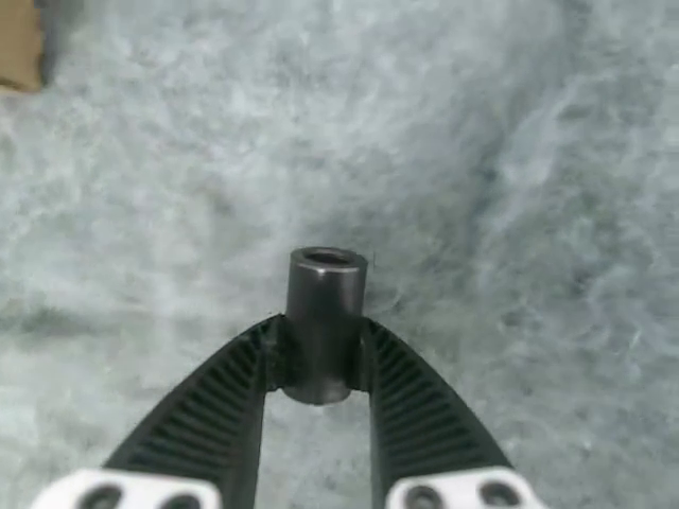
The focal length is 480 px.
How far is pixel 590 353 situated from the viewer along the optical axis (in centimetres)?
13.0

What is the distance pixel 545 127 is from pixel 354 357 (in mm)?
77

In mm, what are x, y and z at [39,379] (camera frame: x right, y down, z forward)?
(-90, 36, 139)

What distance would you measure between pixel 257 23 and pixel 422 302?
0.086 meters

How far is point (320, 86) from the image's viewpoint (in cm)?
12.7

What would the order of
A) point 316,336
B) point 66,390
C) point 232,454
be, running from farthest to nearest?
1. point 66,390
2. point 316,336
3. point 232,454

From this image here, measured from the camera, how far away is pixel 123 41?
0.127 meters

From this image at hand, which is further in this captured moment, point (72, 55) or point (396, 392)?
point (72, 55)

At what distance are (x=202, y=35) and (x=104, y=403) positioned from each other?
0.107m

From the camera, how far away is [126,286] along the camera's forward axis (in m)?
0.136

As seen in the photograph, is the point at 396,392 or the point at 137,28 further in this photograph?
the point at 137,28

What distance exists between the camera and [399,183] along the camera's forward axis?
0.422 ft

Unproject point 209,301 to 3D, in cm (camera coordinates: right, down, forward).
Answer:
(-3.9, 1.3, 13.5)

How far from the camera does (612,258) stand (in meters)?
0.127

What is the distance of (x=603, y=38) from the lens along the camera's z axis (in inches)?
4.76

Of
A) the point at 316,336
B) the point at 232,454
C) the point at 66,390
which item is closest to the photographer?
the point at 232,454

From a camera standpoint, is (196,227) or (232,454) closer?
(232,454)

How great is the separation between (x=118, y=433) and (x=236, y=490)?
7.9 cm

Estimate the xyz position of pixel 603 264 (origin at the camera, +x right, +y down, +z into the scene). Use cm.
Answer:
(6.7, 0.3, 12.8)

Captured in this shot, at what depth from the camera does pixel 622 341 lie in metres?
0.130

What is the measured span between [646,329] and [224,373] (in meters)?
0.110

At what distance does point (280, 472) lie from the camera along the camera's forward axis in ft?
0.456

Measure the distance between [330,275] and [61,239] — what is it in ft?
0.267
